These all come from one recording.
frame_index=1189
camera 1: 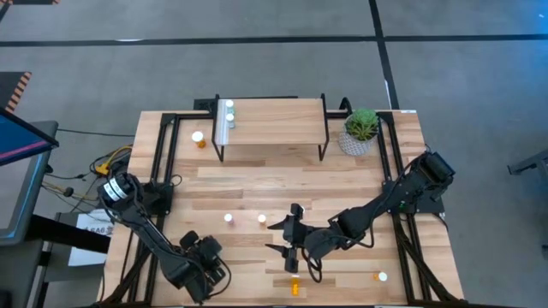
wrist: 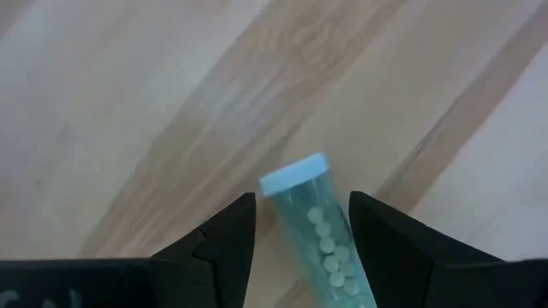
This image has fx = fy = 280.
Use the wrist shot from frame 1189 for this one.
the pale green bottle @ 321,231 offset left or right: 0.9 centimetres right
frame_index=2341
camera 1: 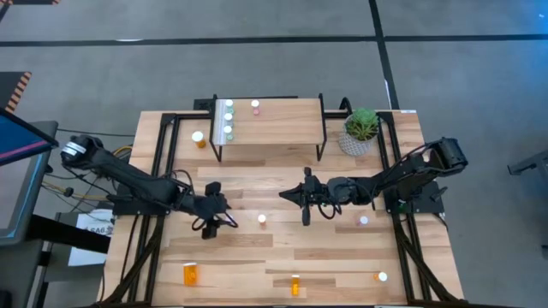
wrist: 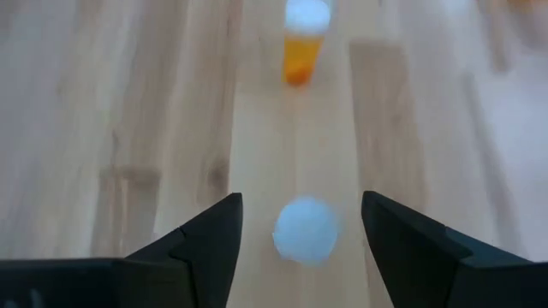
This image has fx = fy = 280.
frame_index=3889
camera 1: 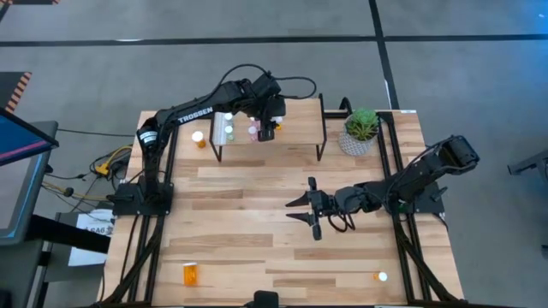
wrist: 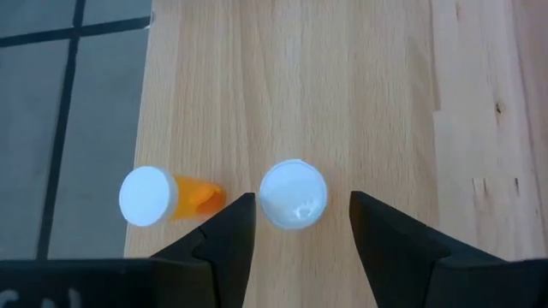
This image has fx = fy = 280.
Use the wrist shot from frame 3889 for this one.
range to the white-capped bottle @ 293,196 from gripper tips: 0.9 centimetres
